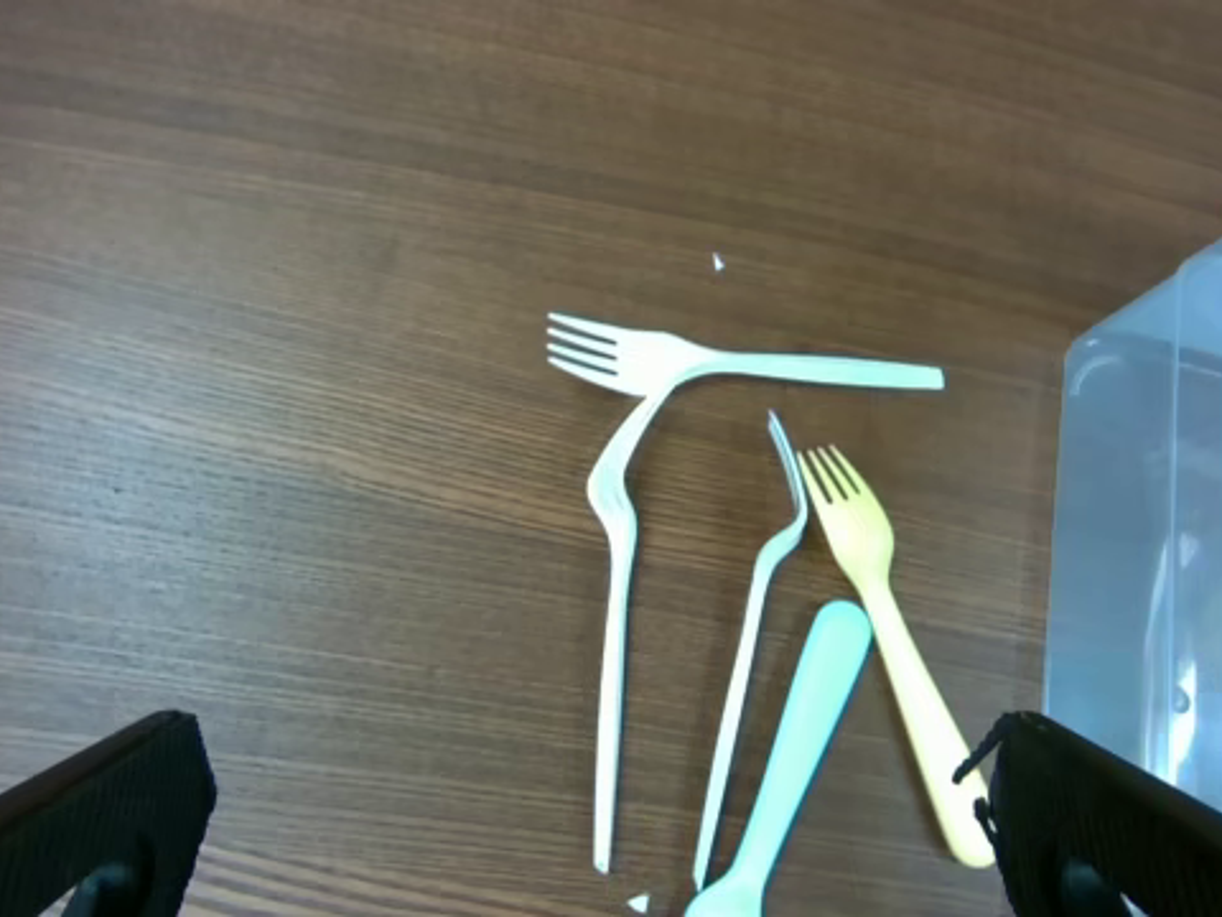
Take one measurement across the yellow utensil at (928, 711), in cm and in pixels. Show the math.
Actual span ~ 16.0 cm
Endpoints: (825, 449), (989, 863)
Span in the image = sqrt((989 - 825)**2 + (863 - 449)**2) = 445 px
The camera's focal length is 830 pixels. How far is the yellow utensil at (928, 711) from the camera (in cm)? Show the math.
Depth = focal length * actual span / span in the image = 830 * 16.0 / 445 = 29.8 cm
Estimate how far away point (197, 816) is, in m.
0.094
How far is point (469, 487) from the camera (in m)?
0.304
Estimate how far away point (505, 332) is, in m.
0.322
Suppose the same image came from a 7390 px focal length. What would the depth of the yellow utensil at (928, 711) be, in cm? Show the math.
Depth = focal length * actual span / span in the image = 7390 * 16.0 / 445 = 265.7 cm
